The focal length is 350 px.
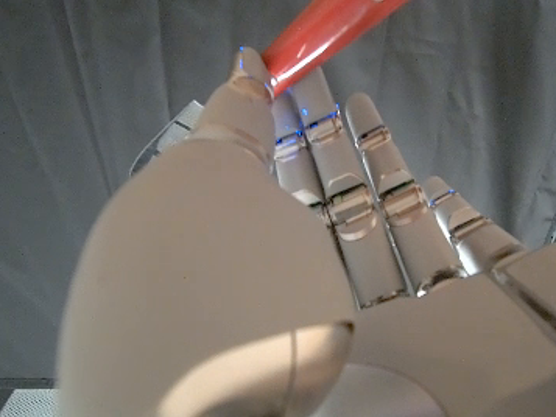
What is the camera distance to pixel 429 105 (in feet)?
1.640

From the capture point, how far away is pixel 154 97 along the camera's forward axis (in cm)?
51.7

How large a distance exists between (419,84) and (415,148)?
0.091 m

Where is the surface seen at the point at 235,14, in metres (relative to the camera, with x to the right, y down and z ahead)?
(-0.049, -0.227, 0.460)

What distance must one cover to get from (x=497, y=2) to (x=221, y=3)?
0.372 metres

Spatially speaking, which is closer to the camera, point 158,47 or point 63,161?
point 158,47

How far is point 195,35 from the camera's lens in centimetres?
47.4

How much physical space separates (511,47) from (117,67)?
1.802 ft

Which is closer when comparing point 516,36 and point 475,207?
point 516,36

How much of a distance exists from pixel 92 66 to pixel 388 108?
40.5 centimetres

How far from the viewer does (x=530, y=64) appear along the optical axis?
1.516ft

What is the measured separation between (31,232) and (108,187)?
6.25 inches

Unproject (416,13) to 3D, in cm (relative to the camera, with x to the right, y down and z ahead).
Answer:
(19.2, -24.7, 45.2)

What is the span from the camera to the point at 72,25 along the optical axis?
1.581 feet

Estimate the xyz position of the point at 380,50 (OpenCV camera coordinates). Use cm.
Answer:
(14.8, -20.6, 47.4)

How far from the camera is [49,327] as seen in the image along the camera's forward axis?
2.482ft

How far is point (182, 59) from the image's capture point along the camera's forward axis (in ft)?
1.610

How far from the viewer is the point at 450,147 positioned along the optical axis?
52.5 centimetres

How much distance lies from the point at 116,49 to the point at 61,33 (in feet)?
0.200

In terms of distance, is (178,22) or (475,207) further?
(475,207)

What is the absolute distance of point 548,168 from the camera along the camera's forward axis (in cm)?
52.4
